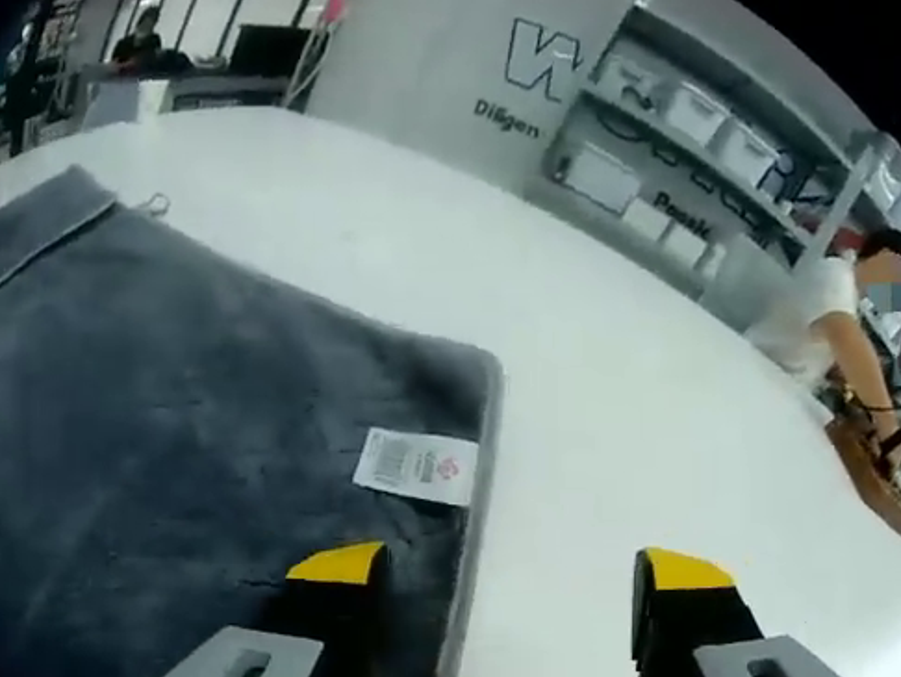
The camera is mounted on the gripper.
Q1. How far from the camera would you say the white care label is?
A1. Looks like 16.6 cm.

Q2. What's the end-to-end length of the white care label?
A2. Somewhere around 5.1 cm.

